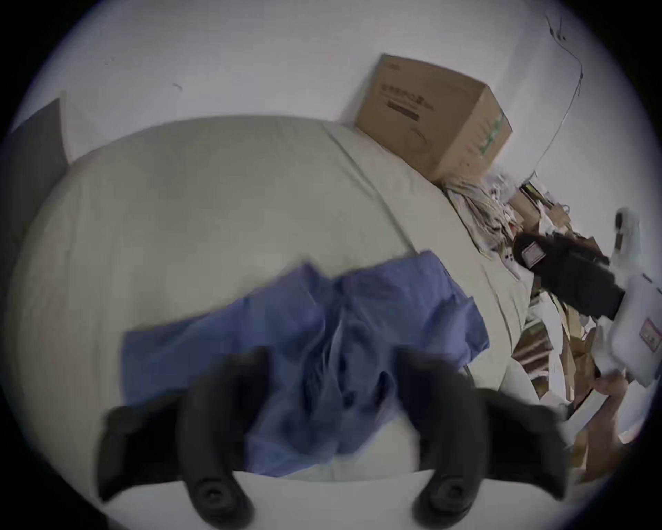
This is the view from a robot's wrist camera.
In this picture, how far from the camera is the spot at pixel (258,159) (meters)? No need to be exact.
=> 0.38 meters
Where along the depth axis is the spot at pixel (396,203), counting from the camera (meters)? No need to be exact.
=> 0.43 meters
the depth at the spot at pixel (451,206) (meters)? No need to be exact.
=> 0.58 meters
